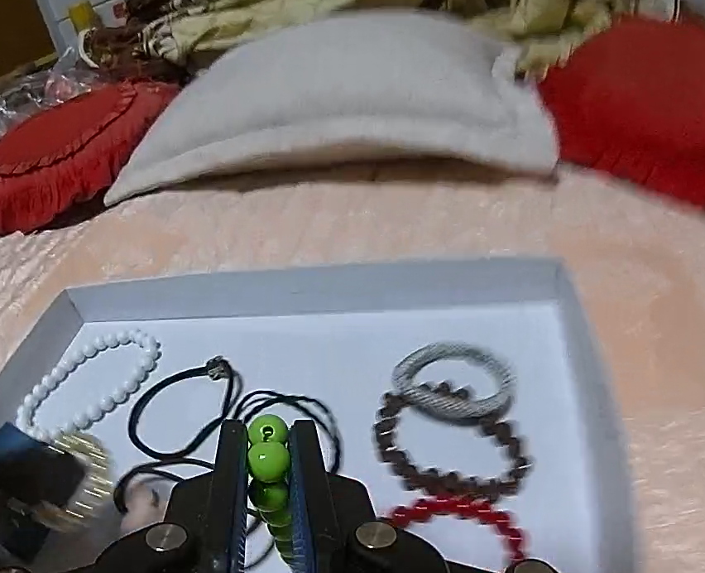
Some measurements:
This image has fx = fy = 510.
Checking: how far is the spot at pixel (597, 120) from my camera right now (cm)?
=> about 40 cm
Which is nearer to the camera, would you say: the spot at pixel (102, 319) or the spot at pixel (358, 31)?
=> the spot at pixel (102, 319)
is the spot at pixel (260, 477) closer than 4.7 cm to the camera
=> no
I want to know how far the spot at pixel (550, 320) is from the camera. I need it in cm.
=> about 27 cm
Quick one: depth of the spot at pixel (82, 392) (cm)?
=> about 28 cm
